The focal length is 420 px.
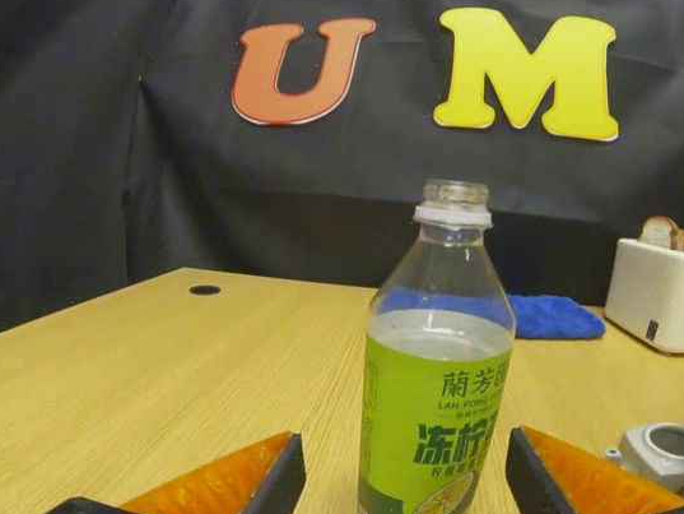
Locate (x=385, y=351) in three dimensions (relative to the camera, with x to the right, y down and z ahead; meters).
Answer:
(0.014, 0.037, 0.135)

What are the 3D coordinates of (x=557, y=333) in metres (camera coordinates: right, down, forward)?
(0.267, 0.108, 0.450)

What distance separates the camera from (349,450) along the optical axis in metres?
0.237

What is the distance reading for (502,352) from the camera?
0.128m

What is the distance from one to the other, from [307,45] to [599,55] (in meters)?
0.558

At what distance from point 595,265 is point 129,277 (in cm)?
88.7

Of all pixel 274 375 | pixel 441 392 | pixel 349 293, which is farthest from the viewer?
pixel 349 293

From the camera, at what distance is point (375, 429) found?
0.143 metres

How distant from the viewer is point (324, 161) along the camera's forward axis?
0.682 metres

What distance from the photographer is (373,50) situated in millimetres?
673

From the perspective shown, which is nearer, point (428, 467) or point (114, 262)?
point (428, 467)

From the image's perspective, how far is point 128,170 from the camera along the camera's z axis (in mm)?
750

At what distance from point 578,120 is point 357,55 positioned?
0.422 meters

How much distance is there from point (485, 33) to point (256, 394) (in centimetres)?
73.3

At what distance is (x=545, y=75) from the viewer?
0.579m

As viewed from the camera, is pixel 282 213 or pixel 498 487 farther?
pixel 282 213

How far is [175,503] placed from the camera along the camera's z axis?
90 millimetres

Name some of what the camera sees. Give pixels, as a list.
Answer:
- clear water bottle [434, 381]
- small grey teapot [670, 452]
